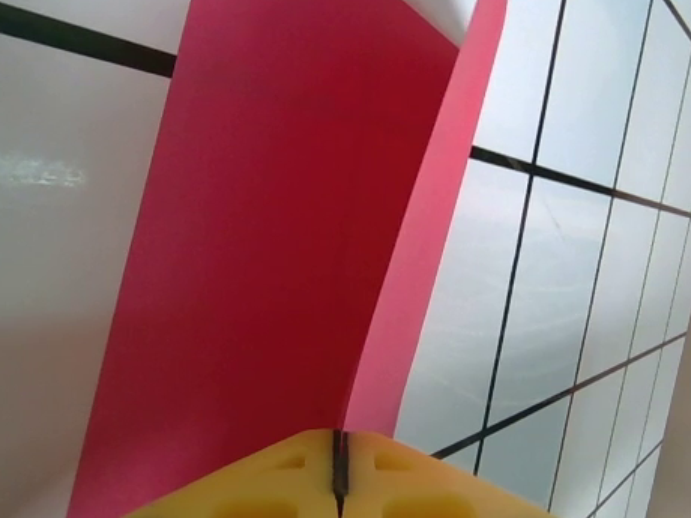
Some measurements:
Prompt: For this photo, is pixel (672, 313) or the sheet at (277, 243) closer to the camera?
Response: the sheet at (277, 243)

Prompt: Pixel (295, 221) or pixel (547, 395), which one's closer?
Response: pixel (295, 221)

Prompt: Which would the camera see as farther away: pixel (165, 443) or pixel (461, 298)?
Response: pixel (461, 298)

Prompt: For this image, determine the depth of pixel (365, 108). Roughly is fine.
Response: approx. 14 centimeters

Prompt: Let me know the depth of pixel (597, 120). Roughly is fine.
Response: approx. 25 centimeters

